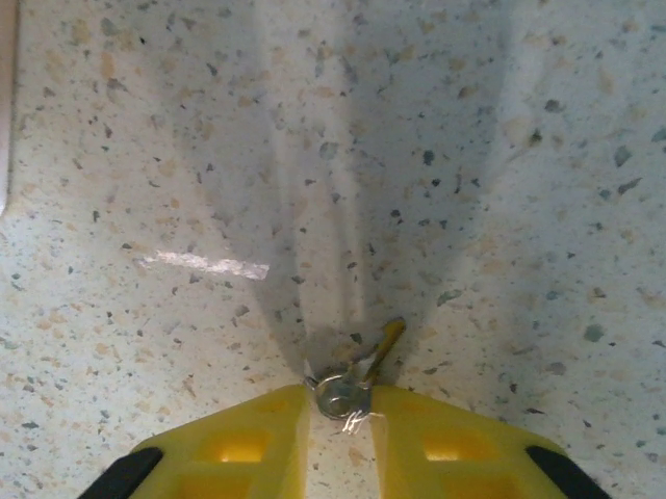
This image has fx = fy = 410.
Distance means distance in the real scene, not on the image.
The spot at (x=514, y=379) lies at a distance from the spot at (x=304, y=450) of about 5 cm.
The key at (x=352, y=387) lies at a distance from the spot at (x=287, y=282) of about 3 cm.
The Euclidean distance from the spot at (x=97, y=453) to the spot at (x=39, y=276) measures 6 cm.
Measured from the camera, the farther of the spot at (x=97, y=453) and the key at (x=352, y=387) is the spot at (x=97, y=453).
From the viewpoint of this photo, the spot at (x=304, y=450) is 8 cm away.
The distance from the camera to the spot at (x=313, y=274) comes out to 8 cm.
